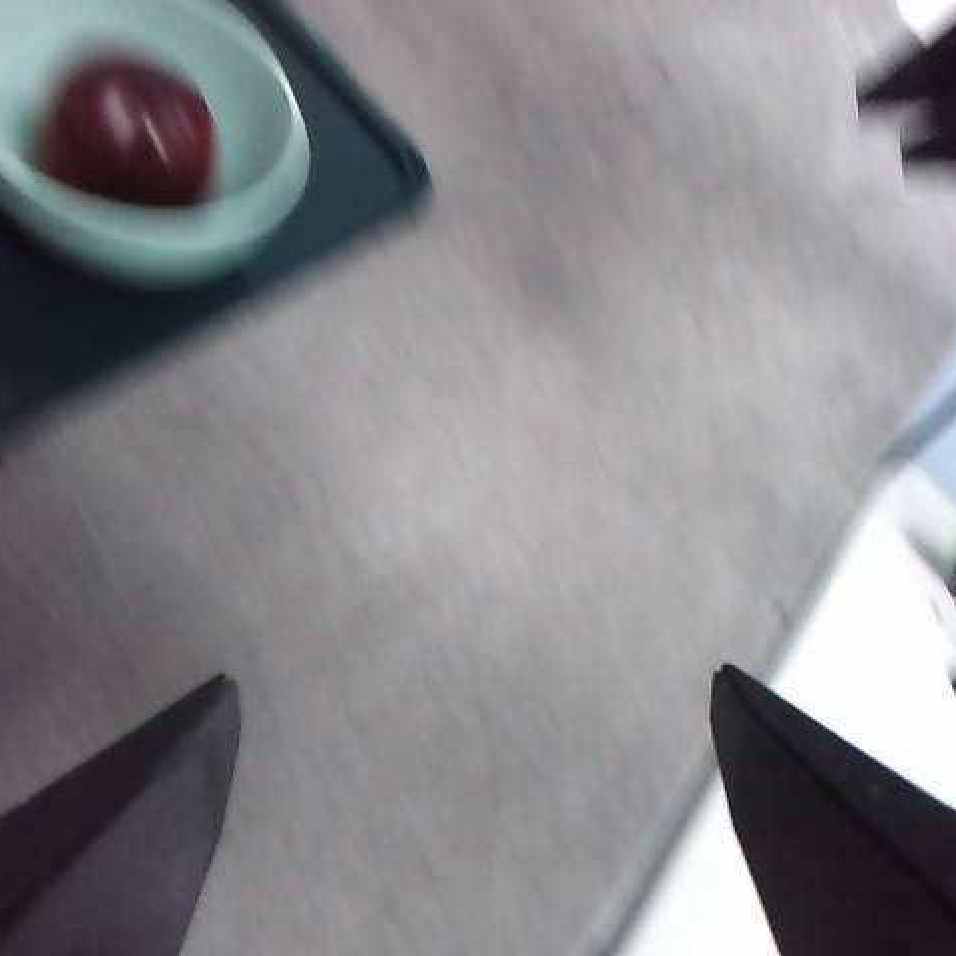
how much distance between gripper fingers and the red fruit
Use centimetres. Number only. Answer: 27.4
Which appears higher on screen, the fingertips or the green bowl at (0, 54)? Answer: the green bowl at (0, 54)
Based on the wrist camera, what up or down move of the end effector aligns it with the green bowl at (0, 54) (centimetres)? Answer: up by 10.0
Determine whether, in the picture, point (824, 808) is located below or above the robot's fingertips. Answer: below
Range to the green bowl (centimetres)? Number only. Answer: 33.4
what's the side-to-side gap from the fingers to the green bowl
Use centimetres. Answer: left by 17.7
